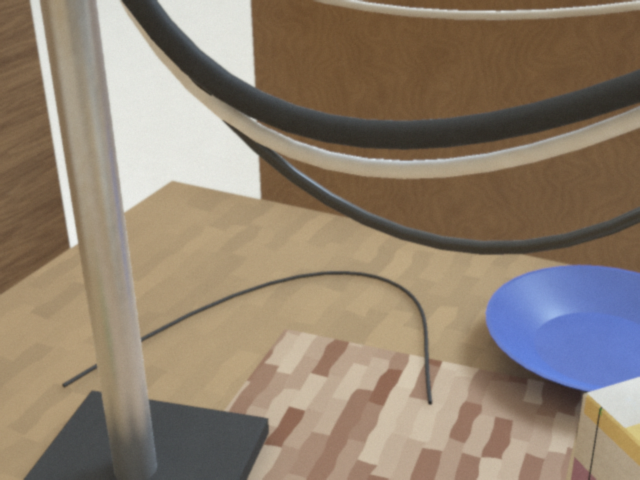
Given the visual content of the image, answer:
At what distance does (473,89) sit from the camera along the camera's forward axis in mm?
914

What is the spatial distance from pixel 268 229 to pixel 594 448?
503mm

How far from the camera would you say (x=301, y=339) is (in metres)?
0.658

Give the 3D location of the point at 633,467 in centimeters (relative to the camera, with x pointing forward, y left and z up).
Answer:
(31.2, -10.4, -7.6)

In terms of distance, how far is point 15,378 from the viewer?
0.625 meters

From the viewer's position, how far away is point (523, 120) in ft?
1.205

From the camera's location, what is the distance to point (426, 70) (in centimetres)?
92.8

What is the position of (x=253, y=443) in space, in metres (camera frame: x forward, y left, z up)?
(0.542, 0.038, -0.117)

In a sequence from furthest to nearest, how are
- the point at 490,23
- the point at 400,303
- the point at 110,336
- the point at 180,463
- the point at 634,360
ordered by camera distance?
the point at 490,23 > the point at 400,303 > the point at 634,360 > the point at 180,463 > the point at 110,336

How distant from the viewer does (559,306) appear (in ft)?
2.221

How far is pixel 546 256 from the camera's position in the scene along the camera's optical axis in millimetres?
957

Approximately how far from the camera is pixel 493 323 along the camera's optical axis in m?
0.632

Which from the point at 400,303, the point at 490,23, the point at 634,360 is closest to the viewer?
the point at 634,360

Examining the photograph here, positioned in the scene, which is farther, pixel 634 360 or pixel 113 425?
pixel 634 360

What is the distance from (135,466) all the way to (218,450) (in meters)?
0.050

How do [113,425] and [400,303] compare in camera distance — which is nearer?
[113,425]

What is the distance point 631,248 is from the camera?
0.911m

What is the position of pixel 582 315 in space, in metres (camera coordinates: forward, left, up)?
(0.672, -0.188, -0.054)

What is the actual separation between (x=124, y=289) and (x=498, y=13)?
0.223m

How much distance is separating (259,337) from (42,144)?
41.0cm

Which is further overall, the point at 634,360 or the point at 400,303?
the point at 400,303

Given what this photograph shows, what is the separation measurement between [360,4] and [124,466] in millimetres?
284

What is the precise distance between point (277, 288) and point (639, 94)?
410 millimetres
